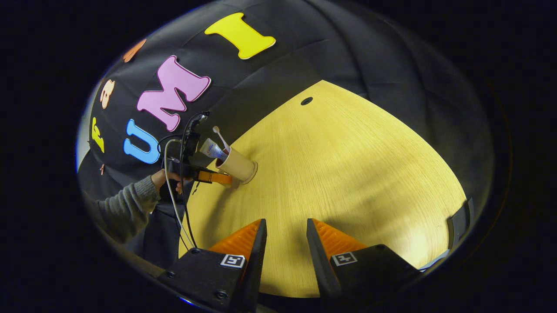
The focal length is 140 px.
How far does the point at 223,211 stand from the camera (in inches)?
15.06

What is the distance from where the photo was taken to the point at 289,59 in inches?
16.59

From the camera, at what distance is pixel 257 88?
0.52 meters

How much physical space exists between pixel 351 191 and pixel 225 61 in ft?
2.02

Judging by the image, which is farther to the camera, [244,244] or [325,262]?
[244,244]

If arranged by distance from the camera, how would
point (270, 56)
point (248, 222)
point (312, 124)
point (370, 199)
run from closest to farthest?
point (370, 199)
point (248, 222)
point (312, 124)
point (270, 56)

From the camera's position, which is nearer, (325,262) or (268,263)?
(325,262)

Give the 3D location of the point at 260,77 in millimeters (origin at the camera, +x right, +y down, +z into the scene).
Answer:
(-83, -386, 477)

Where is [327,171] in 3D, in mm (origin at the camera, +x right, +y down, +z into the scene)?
(84, 22, 237)

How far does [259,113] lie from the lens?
0.62 metres

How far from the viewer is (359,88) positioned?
20.19 inches

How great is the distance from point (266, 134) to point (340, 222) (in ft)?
1.39

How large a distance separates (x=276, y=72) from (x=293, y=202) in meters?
0.55

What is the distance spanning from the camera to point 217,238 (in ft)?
1.05

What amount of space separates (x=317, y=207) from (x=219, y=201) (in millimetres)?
362

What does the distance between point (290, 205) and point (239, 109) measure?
53.5 centimetres

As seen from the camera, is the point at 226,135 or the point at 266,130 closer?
the point at 266,130

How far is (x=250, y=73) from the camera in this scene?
45.2 cm

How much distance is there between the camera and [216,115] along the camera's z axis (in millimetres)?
574

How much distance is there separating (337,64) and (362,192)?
23.67 inches

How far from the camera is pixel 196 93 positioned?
17.86 inches

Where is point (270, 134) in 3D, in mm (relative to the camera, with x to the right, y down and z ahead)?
(-32, -102, 479)

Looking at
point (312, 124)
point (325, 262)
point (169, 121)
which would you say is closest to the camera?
point (325, 262)
